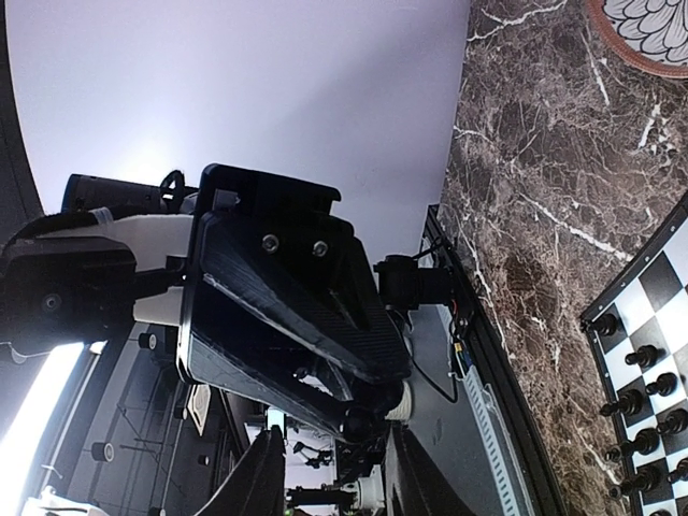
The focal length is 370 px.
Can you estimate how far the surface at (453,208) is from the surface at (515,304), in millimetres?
258
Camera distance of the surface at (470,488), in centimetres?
46.9
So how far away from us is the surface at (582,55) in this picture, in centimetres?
26.0
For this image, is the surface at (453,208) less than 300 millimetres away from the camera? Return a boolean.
false
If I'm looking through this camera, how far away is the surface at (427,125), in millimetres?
641
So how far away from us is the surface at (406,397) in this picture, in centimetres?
82.9
